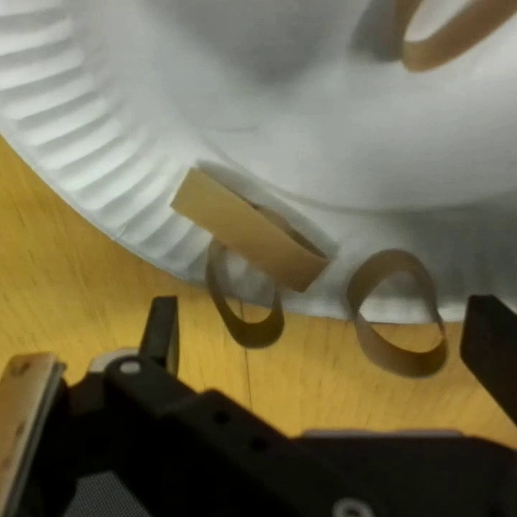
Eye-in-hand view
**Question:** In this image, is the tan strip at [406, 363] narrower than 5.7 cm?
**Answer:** yes

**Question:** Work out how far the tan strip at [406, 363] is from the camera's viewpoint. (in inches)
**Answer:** 7.5 in

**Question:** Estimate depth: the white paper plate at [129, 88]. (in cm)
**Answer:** 14.3 cm

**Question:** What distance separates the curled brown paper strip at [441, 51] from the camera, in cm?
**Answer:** 12.6 cm

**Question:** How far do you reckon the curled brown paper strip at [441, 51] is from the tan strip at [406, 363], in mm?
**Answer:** 109 mm

